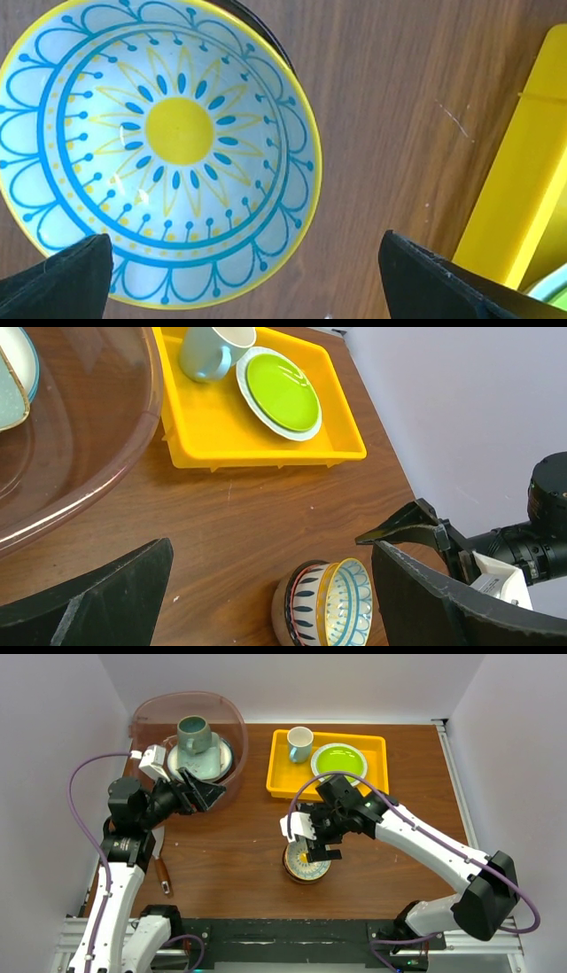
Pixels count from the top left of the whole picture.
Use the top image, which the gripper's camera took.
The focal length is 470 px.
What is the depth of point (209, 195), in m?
0.214
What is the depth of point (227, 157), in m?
0.209
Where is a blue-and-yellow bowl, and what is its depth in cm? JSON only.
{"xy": [156, 149], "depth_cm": 21.2}
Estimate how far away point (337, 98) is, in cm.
28.3
